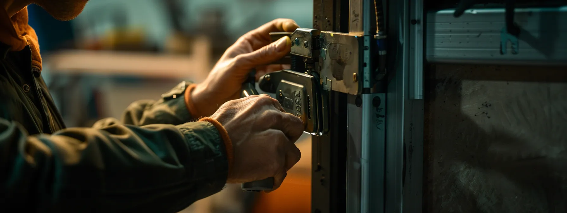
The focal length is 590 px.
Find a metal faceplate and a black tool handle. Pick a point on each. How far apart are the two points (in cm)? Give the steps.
Metal faceplate: pixel (340, 62), depth ≈ 81.6 cm
Black tool handle: pixel (269, 180), depth ≈ 80.2 cm
Difference in the image plane ≈ 18.9 cm
Depth difference = 81.6 - 80.2 = 1.4 cm
Straight-line distance = √(difference in the image plane² + depth difference²) = √(18.9² + 1.4²) = 19.0 cm
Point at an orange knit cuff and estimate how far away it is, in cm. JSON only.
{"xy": [224, 139], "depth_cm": 74.7}
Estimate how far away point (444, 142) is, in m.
0.80
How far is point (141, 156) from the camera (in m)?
0.69
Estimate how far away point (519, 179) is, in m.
0.74
